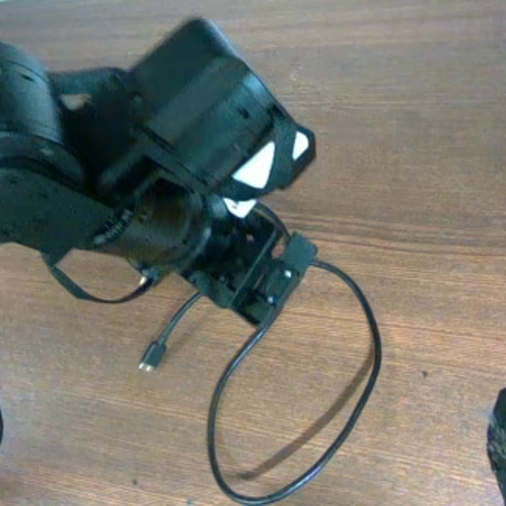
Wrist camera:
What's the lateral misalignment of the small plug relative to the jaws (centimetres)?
left 8.4
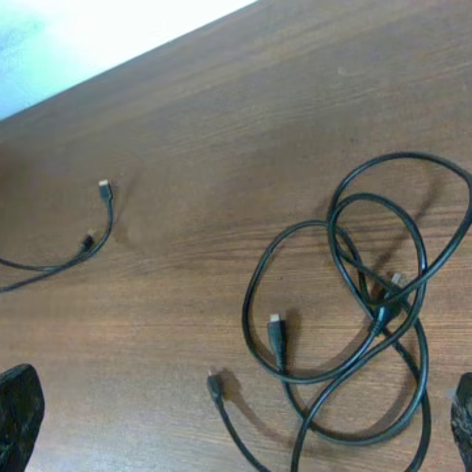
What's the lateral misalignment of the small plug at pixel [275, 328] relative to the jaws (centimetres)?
right 2.1
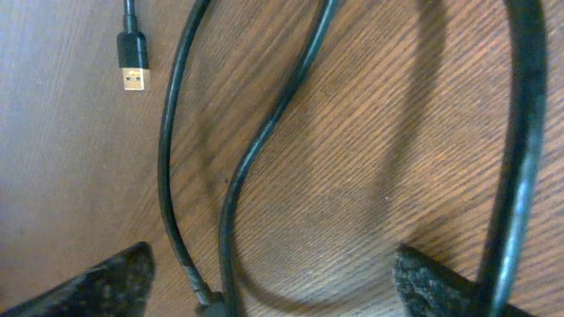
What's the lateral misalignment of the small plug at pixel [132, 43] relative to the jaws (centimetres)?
left 8.6
